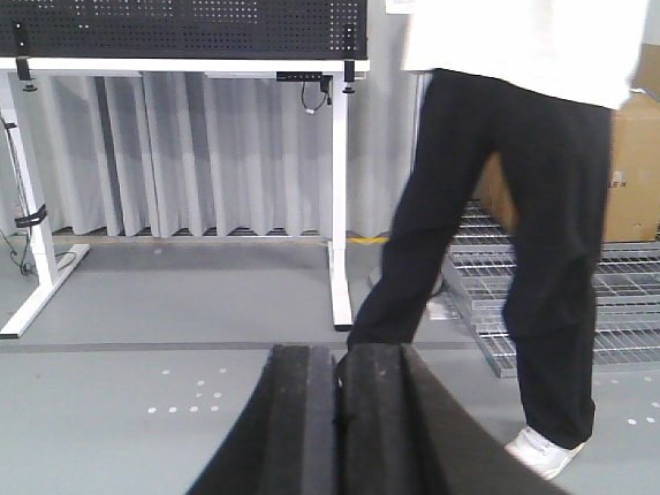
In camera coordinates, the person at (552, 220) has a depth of 1.034 m.
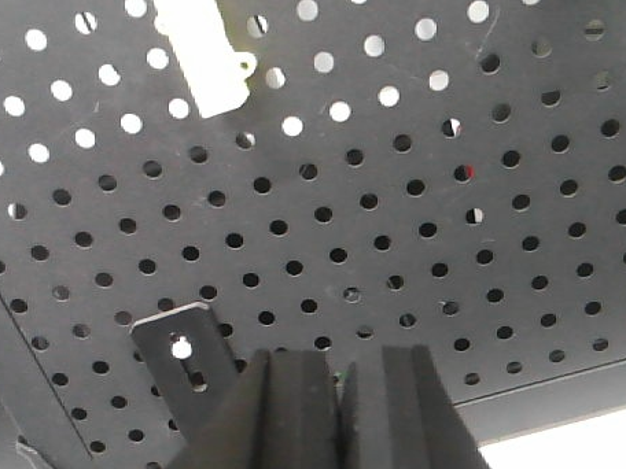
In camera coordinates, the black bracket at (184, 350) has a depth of 0.237 m.
